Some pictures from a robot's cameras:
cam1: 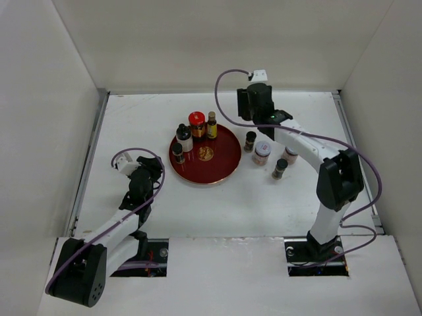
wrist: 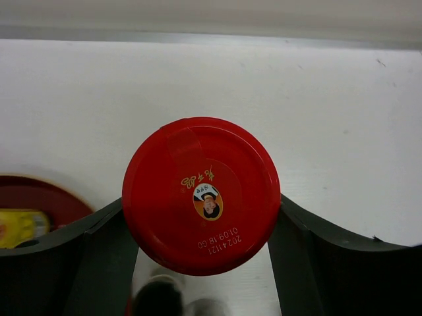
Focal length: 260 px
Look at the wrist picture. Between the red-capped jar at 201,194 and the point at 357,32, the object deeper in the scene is the point at 357,32.
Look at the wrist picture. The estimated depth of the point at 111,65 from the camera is 36.6cm.
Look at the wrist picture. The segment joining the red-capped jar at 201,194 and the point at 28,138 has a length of 32.5cm.
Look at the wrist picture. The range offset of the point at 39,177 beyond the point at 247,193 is 18.9cm.
